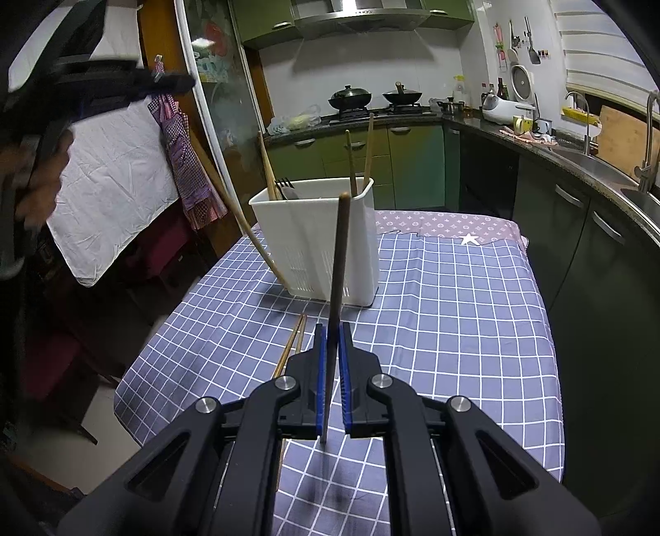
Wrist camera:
Q1. depth check: the surface at <323, 372> beyond the dark chopstick at <337, 289>? (Y/N)
A1. N

Q2. What distance is there between the surface at <135, 209> and the dark chopstick at <337, 289>?
A2. ~122.2 cm

Q3. How far into the scene is the surface at <359, 144>, counting from the camera?
A3. ~155.2 cm

